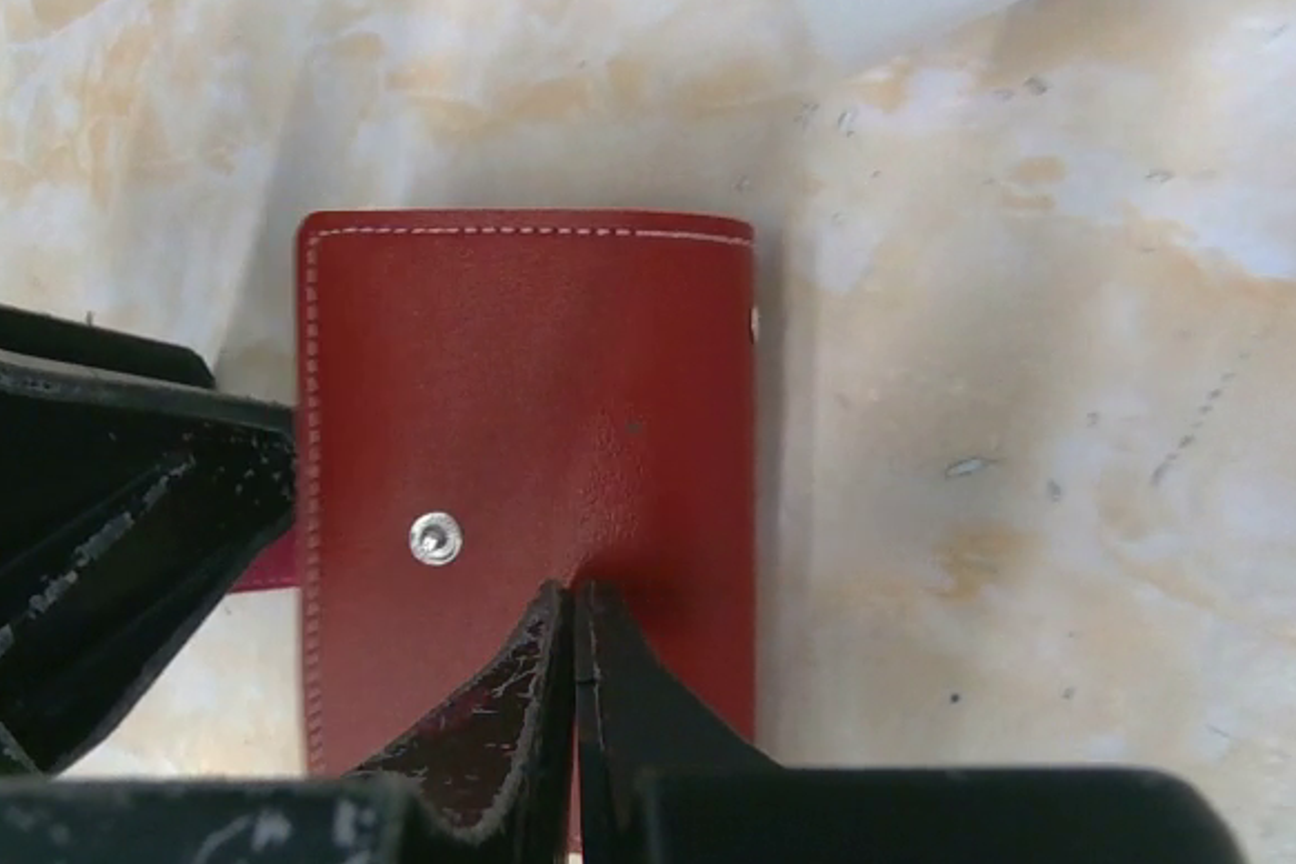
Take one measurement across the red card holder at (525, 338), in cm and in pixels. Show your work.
Physical size: about 7.5 cm
Edges: (300, 493), (752, 490)
Size in pixels = sqrt((752 - 300)^2 + (493 - 490)^2) = 452 px
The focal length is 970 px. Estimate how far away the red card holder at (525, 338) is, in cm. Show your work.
Distance from the camera = focal length * physical size / size in pixels = 970 * 7.5 / 452 = 16.1 cm
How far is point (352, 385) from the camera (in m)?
0.159
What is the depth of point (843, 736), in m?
0.161
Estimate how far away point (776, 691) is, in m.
0.166
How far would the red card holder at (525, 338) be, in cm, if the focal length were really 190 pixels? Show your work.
Distance from the camera = focal length * physical size / size in pixels = 190 * 7.5 / 452 = 3.2 cm
